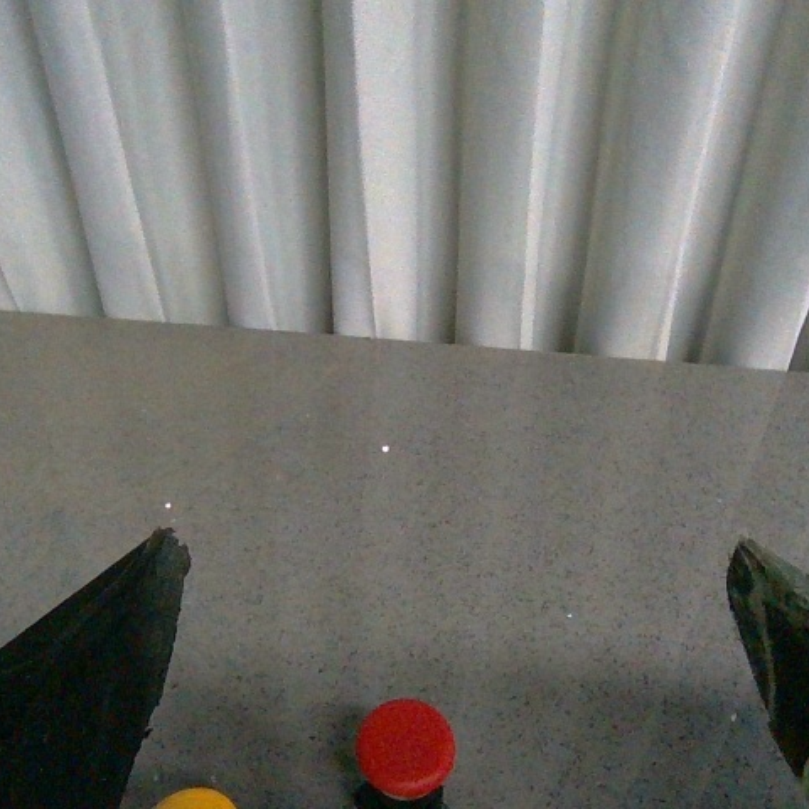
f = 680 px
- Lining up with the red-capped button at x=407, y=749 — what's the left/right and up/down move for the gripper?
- 0.1 inches left and 6.6 inches down
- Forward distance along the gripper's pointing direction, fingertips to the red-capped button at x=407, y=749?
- 3.1 inches
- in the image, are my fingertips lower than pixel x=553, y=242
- yes
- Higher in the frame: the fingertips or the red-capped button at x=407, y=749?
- the fingertips
